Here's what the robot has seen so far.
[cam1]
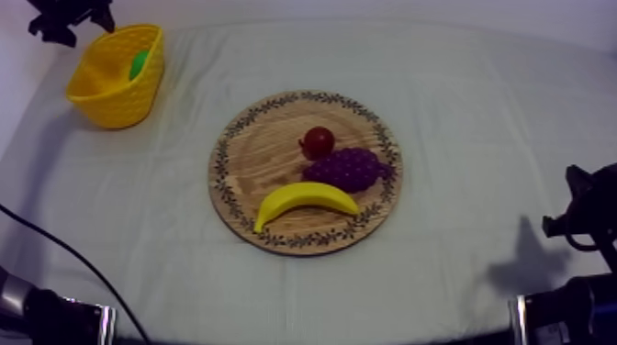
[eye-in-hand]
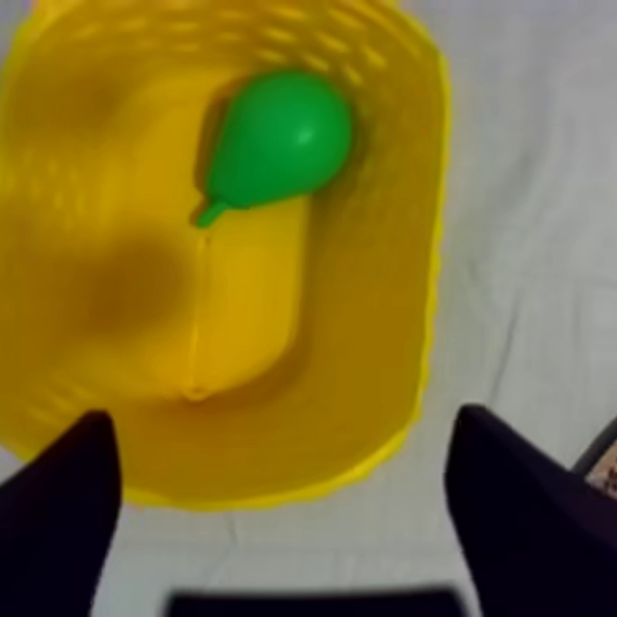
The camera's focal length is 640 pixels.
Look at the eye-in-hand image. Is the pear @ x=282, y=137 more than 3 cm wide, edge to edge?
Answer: Yes.
